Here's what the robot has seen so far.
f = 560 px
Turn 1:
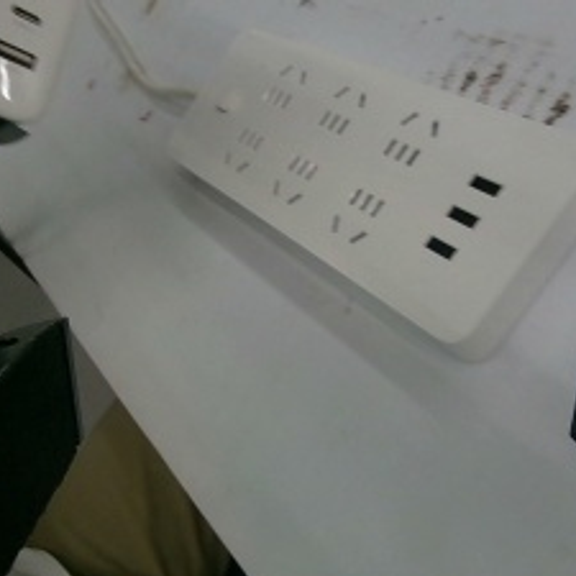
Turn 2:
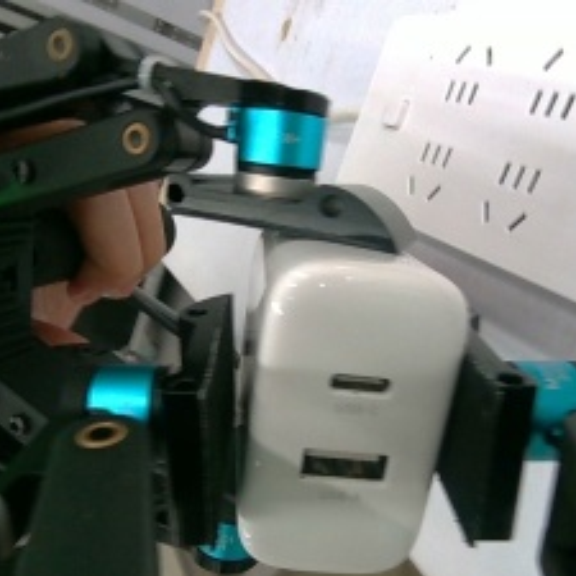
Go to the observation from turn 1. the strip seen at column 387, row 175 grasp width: 84 millimetres.
